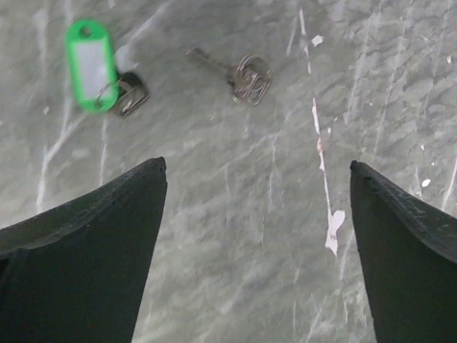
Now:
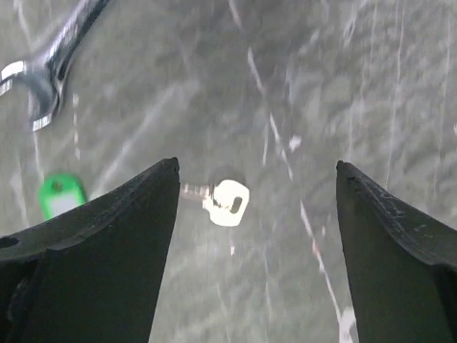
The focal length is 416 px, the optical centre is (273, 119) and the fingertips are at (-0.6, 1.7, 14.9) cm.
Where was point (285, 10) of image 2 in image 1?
out of view
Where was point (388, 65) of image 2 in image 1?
out of view
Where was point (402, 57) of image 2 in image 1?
out of view
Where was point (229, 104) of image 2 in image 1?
out of view
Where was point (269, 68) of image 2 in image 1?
out of view
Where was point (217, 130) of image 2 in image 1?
[251, 11]
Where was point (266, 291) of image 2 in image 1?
[269, 181]
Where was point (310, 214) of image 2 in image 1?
[320, 113]
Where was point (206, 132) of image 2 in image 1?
[240, 11]
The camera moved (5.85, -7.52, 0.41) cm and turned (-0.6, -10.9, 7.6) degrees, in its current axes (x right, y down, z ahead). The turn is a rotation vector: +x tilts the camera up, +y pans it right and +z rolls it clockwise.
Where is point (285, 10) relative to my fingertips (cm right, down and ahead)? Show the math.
Match in image 1: out of view, so can't triangulate
Depth ≈ 24.5 cm
Right of the camera = (x - centre x) · depth / focal length = (285 - 273) · 24.5 / 416 = 0.7 cm
Down from the camera = (y - centre y) · depth / focal length = (10 - 119) · 24.5 / 416 = -6.4 cm
From the fingertips = (right, down, depth) - fingertips = (0.7, -6.4, 24.5) - (-0.6, 1.7, 14.9) = (1.3, -8.1, 9.6) cm
Between the fingers? no
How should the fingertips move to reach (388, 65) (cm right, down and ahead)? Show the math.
Match in image 1: out of view, so can't triangulate
Depth ≈ 26.2 cm
Right of the camera = (x - centre x) · depth / focal length = (388 - 273) · 26.2 / 416 = 7.2 cm
Down from the camera = (y - centre y) · depth / focal length = (65 - 119) · 26.2 / 416 = -3.4 cm
From the fingertips = (right, down, depth) - fingertips = (7.2, -3.4, 26.2) - (-0.6, 1.7, 14.9) = (7.8, -5.1, 11.3) cm
Between the fingers? no
